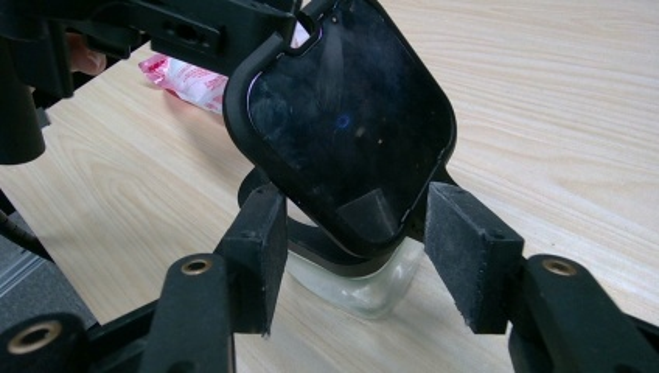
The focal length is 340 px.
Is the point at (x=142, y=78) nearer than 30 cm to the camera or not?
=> No
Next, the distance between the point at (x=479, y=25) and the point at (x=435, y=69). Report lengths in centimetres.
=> I'd say 7.8 cm.
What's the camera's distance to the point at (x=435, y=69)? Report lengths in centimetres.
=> About 30.3 cm.
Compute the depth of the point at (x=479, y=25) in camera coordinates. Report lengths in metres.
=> Roughly 0.329 m.
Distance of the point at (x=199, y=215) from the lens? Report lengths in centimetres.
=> Estimated at 25.5 cm.
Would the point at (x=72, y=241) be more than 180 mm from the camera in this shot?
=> Yes
